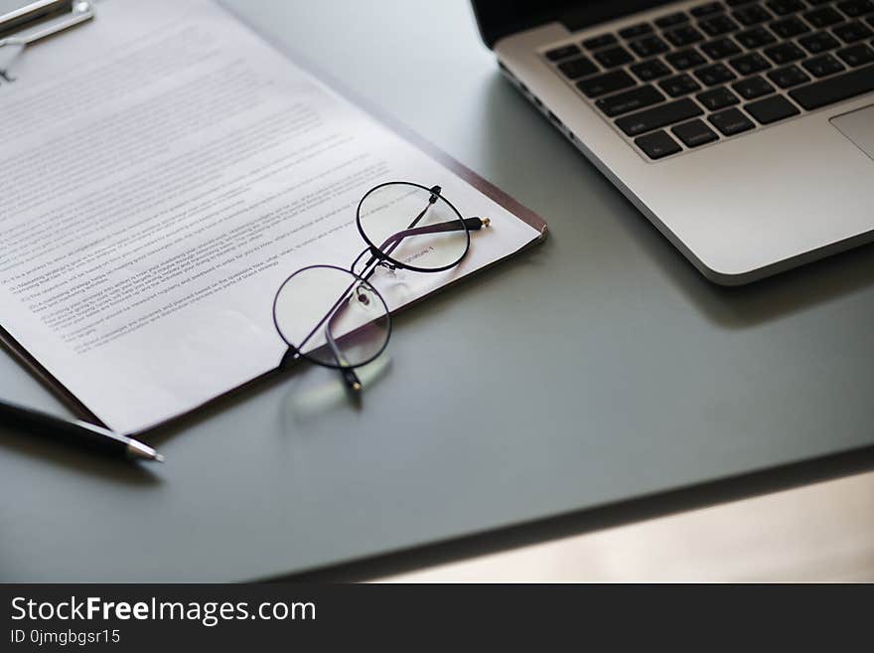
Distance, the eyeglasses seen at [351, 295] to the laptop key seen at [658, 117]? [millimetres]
approx. 192 millimetres

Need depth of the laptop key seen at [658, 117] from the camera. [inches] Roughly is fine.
approx. 29 inches

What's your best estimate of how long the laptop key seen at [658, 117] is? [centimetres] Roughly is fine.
approx. 4 centimetres

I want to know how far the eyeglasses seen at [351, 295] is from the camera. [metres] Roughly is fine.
approx. 0.68 metres

